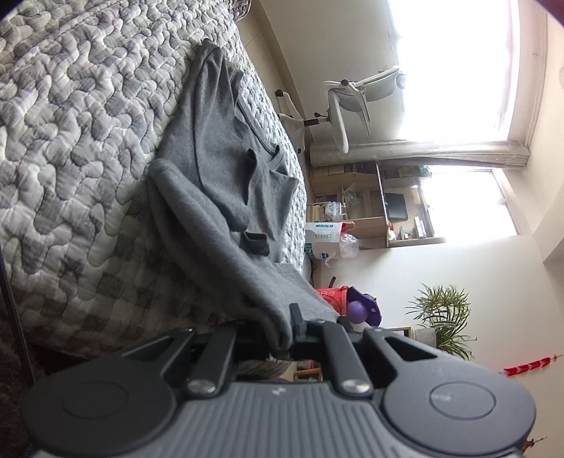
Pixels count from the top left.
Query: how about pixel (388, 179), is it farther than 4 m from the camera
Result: no
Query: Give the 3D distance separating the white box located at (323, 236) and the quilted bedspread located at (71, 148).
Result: 1.95 m
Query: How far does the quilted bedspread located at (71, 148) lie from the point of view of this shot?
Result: 0.12 m
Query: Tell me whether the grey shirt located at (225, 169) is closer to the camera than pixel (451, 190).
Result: yes
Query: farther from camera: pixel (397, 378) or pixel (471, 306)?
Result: pixel (471, 306)
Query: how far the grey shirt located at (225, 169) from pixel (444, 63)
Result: 2.48 m
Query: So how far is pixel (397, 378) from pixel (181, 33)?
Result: 0.34 m
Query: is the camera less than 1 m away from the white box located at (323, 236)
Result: no
